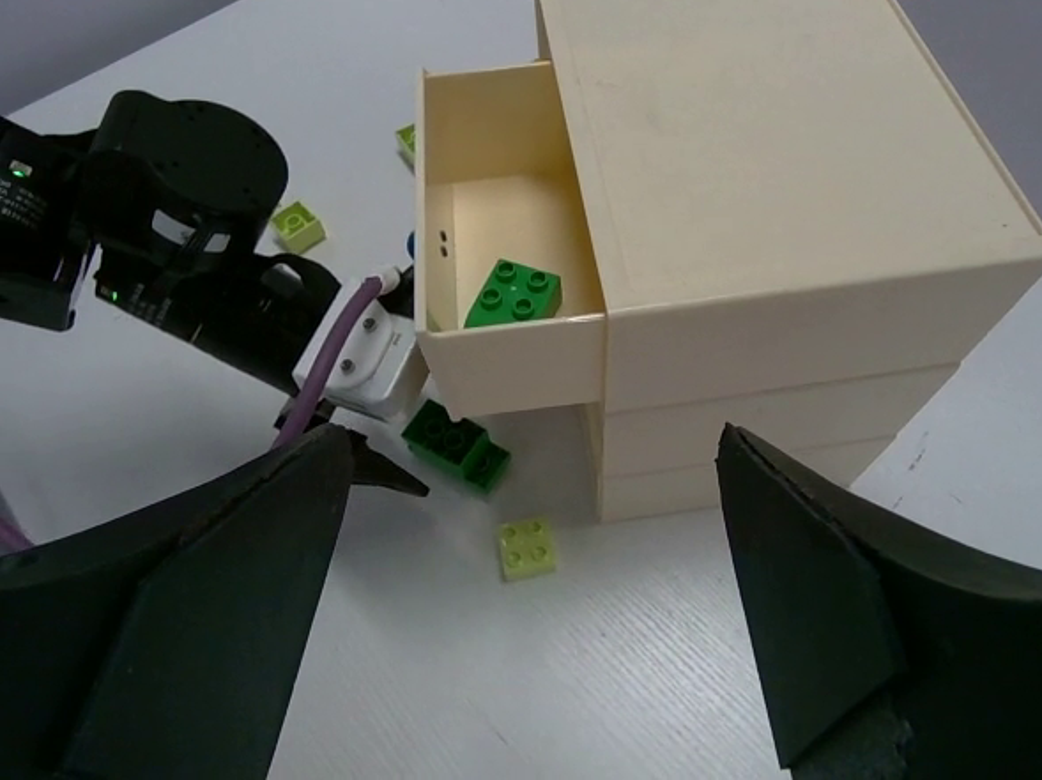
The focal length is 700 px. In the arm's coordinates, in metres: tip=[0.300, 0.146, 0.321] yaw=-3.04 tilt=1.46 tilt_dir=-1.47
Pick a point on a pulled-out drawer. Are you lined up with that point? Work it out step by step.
Pulled-out drawer: pixel (510, 365)
Going straight down, the gripper lands at: (562, 677)
Offset right in the image ~ -0.016 m
Offset up in the image ~ 0.078 m
Image right, in the arm's axes = (cos(yaw), sin(yaw)) = (cos(-3.04), sin(-3.04)) = (-0.995, -0.101)
Image up, in the arm's axes = (-sin(yaw), cos(yaw)) = (0.101, -0.995)
Move = offset right * image right + offset up * image up = -0.016 * (-0.995, -0.101) + 0.078 * (0.101, -0.995) = (0.024, -0.076) m
Goal = tip + move = (0.300, 0.146) + (0.024, -0.076) = (0.324, 0.070) m
Distance to move = sqrt(0.024**2 + (-0.076)**2) = 0.080 m
Lined up (within 0.02 m)? 0.080 >= 0.02, so no
